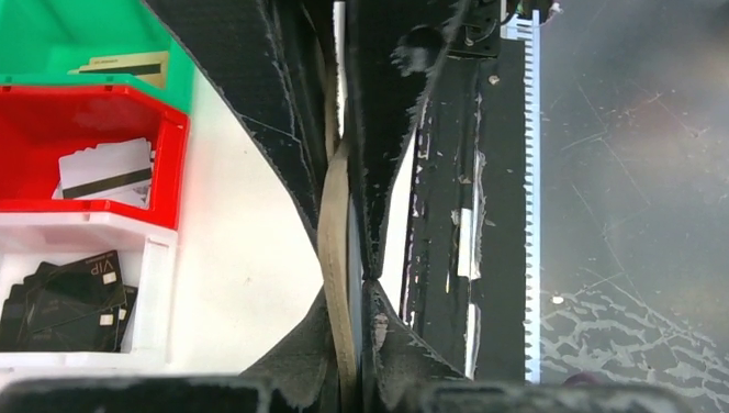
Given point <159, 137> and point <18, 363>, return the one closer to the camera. point <18, 363>
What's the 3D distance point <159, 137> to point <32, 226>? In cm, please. 12.9 centimeters
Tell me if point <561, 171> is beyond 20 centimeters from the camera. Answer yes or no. yes
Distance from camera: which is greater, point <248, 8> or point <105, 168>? point <105, 168>
